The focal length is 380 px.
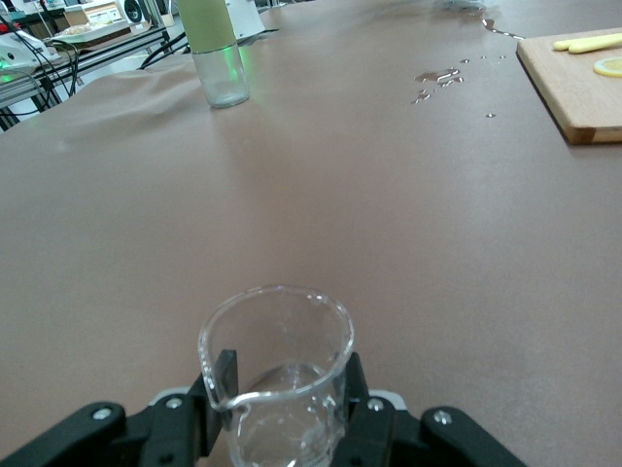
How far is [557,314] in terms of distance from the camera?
0.662 ft

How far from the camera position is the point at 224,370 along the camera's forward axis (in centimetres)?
14.5

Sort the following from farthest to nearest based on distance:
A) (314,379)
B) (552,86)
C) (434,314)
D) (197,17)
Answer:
(197,17), (552,86), (434,314), (314,379)

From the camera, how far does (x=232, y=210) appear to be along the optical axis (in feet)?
1.130

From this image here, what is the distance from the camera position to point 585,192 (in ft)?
0.922

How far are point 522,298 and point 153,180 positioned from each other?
38.1 centimetres

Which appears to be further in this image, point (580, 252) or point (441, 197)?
point (441, 197)

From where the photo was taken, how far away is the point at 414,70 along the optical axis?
0.587 metres

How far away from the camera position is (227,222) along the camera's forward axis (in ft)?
1.084

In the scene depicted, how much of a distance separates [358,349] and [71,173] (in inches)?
18.08

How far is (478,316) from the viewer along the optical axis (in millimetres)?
210

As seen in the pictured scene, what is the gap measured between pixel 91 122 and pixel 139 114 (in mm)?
90

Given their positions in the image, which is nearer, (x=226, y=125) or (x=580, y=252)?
(x=580, y=252)

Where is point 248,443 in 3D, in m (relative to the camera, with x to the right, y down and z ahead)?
(-0.024, 0.078, 0.140)

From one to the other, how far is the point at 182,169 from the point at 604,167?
0.410 metres

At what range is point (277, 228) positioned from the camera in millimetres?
311

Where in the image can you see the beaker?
(277,370)

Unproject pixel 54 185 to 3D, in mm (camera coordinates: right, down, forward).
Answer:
(-321, -62, 462)
